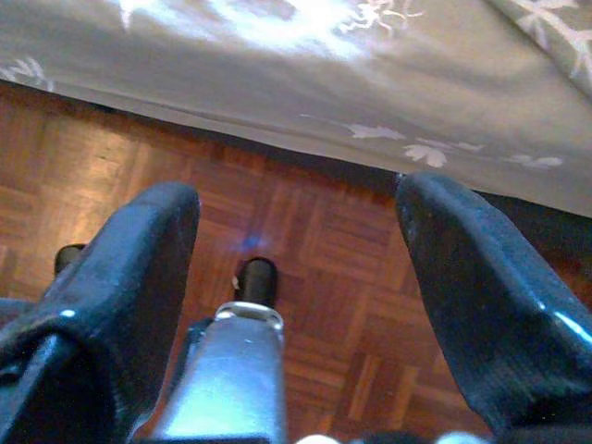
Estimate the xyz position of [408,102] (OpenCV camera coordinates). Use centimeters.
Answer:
(9.3, -9.2, 29.5)

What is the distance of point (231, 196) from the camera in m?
0.681

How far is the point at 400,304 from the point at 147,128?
0.568 m

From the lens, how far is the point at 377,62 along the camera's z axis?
0.866ft

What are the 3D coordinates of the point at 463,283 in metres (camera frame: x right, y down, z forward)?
(0.032, 0.013, 0.070)

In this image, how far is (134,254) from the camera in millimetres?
62

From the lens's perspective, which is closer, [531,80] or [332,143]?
[531,80]

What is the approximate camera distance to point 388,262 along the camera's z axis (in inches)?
27.24

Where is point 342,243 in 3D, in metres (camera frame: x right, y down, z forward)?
(0.093, 0.049, 0.689)

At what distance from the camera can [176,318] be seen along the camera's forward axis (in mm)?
83

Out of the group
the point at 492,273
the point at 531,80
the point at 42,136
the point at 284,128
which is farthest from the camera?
the point at 42,136

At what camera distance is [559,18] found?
22.5 centimetres

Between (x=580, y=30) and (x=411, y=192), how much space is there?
0.733ft

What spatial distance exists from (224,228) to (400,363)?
419 mm

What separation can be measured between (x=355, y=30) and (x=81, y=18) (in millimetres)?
214

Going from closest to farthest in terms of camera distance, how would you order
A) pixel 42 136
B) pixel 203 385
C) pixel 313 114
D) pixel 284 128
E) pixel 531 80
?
pixel 203 385 < pixel 531 80 < pixel 313 114 < pixel 284 128 < pixel 42 136

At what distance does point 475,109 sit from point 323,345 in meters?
0.530

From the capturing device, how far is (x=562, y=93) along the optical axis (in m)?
0.257

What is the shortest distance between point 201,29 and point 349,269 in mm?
513

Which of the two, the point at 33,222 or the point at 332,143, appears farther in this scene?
the point at 33,222

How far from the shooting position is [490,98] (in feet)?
0.896

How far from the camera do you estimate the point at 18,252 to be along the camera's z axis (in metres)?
0.676

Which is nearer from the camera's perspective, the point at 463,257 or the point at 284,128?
the point at 463,257
